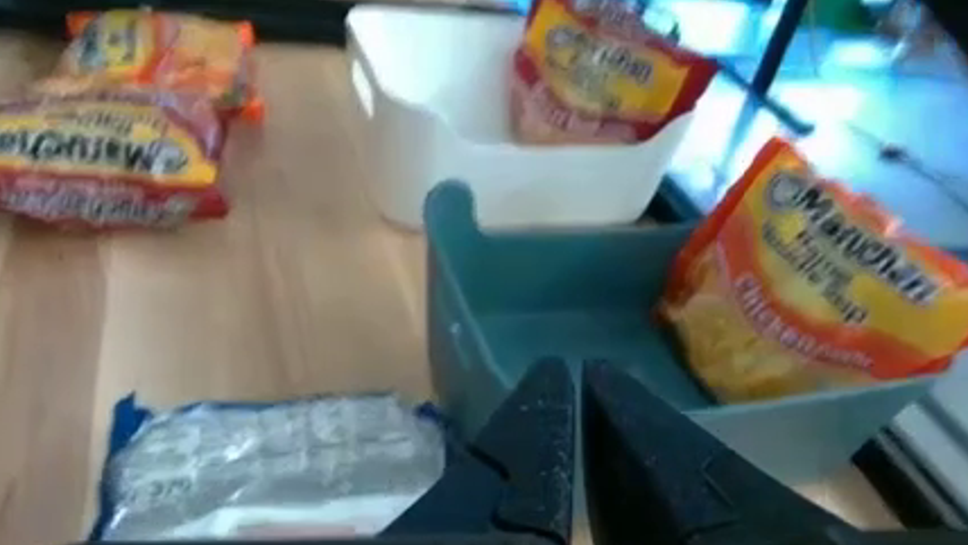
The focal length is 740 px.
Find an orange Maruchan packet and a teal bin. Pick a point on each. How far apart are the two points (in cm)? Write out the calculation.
Orange Maruchan packet: at (813, 301), depth ≈ 31.9 cm
Teal bin: at (548, 292), depth ≈ 36.7 cm
Offset in the image plane ≈ 11.3 cm
Depth offset = 36.7 − 31.9 = 4.8 cm
Straight-line distance = √(offset in the image plane² + depth offset²) = √(11.3² + 4.8²) = 12.3 cm
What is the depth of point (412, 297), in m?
0.37
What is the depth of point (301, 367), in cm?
32.0
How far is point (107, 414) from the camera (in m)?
0.28
